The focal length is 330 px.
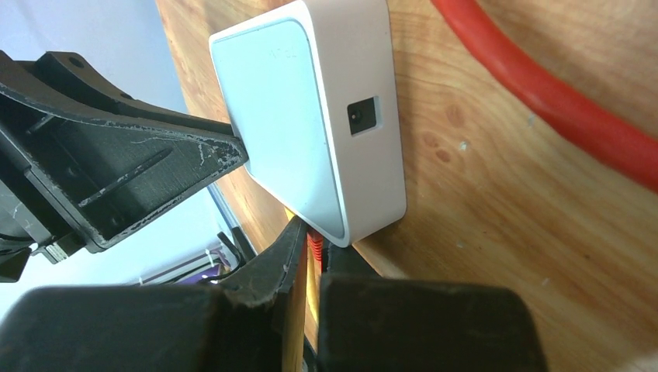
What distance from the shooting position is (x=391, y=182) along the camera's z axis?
0.10 meters

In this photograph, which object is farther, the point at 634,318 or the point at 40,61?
the point at 40,61

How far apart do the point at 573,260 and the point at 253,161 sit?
128mm

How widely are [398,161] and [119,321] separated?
7.9 cm

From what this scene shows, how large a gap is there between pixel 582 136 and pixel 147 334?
6.1 cm

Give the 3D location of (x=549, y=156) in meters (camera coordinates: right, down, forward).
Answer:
(0.041, -0.005, 0.060)

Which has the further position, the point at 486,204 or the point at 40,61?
the point at 40,61

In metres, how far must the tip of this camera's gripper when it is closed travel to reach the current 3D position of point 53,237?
0.12

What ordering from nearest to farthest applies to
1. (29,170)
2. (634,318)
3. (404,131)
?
(634,318) < (404,131) < (29,170)

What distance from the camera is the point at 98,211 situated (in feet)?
0.52

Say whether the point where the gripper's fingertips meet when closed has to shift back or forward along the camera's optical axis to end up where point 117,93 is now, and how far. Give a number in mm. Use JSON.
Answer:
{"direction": "forward", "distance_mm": 34}

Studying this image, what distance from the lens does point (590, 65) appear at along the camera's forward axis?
5.0 cm

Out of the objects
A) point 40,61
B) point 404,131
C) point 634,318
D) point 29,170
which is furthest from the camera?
point 40,61

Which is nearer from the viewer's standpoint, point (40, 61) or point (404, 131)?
point (404, 131)

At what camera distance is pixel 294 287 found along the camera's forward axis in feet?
0.25

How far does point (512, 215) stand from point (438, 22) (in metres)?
0.04

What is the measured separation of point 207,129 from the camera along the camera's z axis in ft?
0.57

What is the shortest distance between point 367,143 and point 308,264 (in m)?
0.04

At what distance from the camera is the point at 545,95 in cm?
5.1

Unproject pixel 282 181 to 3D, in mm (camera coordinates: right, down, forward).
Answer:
(-17, -1, 131)

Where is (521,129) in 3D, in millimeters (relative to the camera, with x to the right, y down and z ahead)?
(38, -10, 63)

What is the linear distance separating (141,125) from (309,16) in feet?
0.36

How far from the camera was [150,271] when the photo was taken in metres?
0.68

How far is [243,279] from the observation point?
0.257ft

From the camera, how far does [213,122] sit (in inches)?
7.00

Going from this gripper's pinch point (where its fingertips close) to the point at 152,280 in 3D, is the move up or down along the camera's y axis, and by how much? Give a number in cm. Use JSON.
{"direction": "down", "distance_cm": 18.1}

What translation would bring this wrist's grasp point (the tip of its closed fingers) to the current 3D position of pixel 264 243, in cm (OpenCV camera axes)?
(-5.3, 4.0, 17.5)
